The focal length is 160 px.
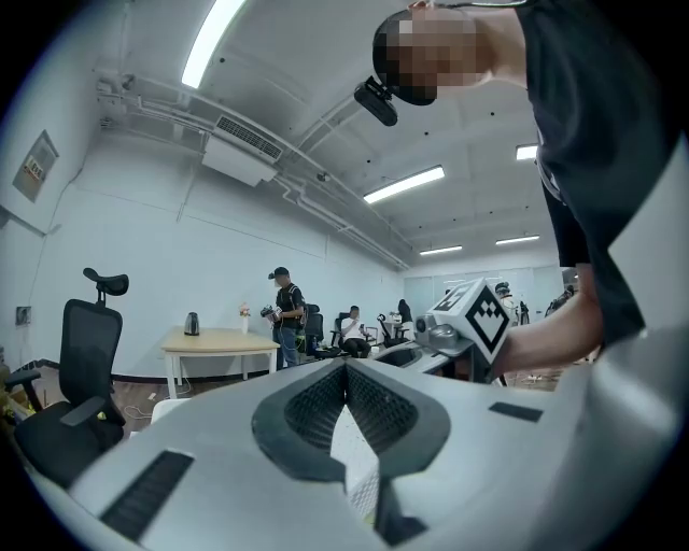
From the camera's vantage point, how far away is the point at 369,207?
9.206 feet

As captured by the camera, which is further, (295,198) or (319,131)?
(295,198)

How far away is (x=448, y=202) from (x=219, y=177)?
4.755m

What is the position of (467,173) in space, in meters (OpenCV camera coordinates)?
(2.477, -2.066, 2.431)

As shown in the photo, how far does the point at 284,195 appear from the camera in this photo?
2.313 m

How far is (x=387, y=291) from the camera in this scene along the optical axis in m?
5.412

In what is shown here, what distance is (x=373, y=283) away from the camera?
15.571ft

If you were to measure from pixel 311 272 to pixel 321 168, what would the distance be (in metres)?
1.871

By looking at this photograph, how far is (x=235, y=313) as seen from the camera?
2055 mm

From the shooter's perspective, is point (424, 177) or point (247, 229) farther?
point (247, 229)

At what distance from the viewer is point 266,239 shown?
252.6 centimetres

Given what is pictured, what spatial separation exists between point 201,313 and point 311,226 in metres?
2.505

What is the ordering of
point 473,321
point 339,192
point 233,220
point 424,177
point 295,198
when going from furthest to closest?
point 339,192
point 295,198
point 233,220
point 424,177
point 473,321

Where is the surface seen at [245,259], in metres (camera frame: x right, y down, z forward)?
(-1.472, -0.268, 2.249)

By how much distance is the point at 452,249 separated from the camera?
161.22 inches

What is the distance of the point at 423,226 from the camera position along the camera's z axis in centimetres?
460.4

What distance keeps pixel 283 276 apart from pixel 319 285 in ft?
4.170
